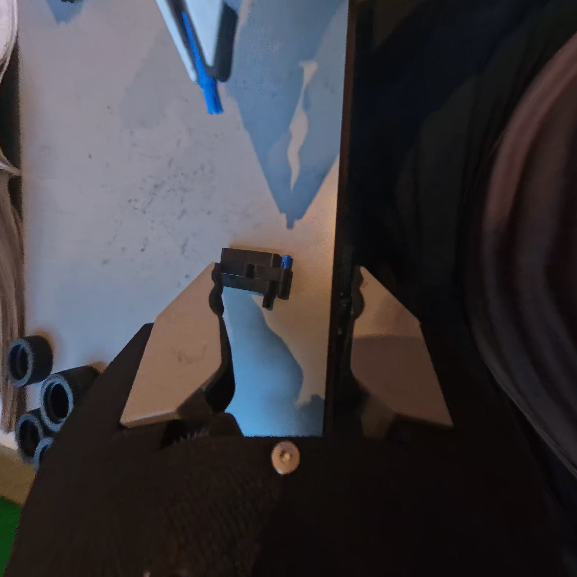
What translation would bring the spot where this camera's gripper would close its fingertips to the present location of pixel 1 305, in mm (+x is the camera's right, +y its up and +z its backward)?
(-260, -30, -68)

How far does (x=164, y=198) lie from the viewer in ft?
0.58

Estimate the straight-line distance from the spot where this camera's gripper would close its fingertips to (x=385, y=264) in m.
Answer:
0.13

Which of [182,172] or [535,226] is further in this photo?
[182,172]

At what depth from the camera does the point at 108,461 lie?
0.05 meters

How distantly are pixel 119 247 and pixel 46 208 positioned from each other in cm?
10.6

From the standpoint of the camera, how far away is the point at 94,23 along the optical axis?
0.21m

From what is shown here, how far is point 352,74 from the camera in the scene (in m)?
0.14

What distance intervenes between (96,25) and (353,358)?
1.097ft

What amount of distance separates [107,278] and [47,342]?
9.4 cm

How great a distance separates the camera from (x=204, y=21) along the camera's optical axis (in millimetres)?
66

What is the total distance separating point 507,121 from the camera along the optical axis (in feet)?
0.60

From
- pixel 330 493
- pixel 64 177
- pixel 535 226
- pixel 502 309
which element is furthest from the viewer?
pixel 64 177

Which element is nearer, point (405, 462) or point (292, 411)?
point (405, 462)

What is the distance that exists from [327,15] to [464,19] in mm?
147

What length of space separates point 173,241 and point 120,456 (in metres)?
0.15

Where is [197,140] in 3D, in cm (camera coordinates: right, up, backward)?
(-6.3, 10.3, -16.8)

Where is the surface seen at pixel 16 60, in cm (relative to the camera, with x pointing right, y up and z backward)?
(-27.9, 23.4, -24.8)

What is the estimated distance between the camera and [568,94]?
0.11m

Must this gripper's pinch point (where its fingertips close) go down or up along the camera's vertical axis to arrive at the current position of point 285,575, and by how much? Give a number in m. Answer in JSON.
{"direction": "down", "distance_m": 0.059}

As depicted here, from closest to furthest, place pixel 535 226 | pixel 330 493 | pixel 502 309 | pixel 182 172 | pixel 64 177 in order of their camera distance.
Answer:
pixel 330 493, pixel 535 226, pixel 502 309, pixel 182 172, pixel 64 177

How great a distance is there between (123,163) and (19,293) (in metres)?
0.17

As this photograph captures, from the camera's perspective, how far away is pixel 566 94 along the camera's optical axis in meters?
0.11

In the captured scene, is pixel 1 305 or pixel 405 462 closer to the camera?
pixel 405 462

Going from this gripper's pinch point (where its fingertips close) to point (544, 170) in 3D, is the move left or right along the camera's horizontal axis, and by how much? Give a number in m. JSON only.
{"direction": "right", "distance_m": 0.117}

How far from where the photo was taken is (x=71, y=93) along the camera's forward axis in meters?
0.22

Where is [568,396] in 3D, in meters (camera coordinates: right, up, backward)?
(0.130, -0.050, -0.112)
